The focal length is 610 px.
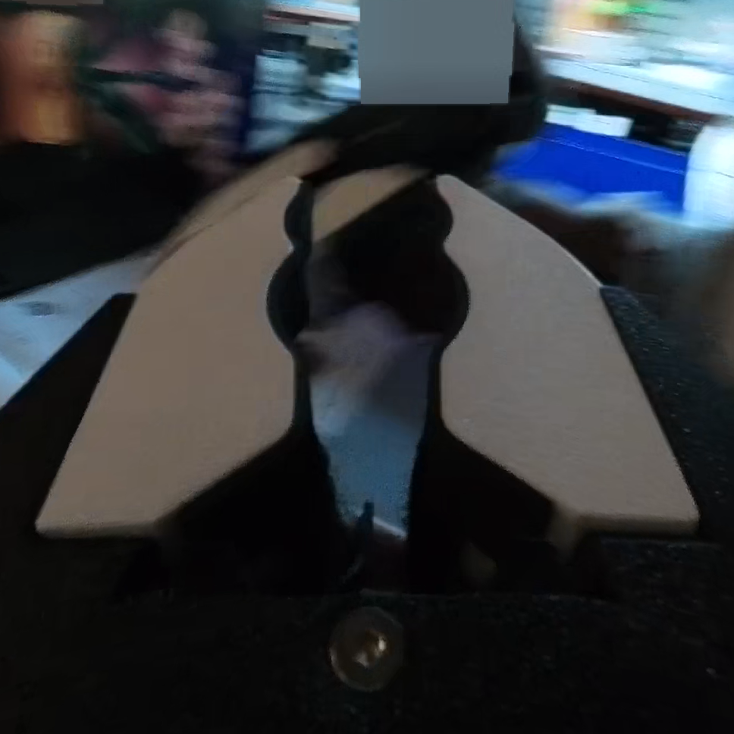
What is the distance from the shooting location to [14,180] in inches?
10.92

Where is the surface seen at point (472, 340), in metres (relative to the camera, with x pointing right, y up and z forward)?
(0.015, 0.005, 0.087)

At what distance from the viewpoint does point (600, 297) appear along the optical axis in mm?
92

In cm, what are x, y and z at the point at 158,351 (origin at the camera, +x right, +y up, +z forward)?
(-2.9, 0.3, 8.6)

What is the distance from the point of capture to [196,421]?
0.078 m

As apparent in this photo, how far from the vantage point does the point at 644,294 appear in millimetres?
284

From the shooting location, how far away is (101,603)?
0.063m

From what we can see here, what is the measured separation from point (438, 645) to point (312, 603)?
1.1cm

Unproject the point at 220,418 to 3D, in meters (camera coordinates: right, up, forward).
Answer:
(-0.018, -0.005, 0.078)

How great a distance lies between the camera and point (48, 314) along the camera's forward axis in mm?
307

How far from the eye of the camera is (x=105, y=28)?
0.900 ft

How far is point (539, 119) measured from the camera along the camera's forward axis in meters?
0.211

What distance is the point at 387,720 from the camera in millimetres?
53
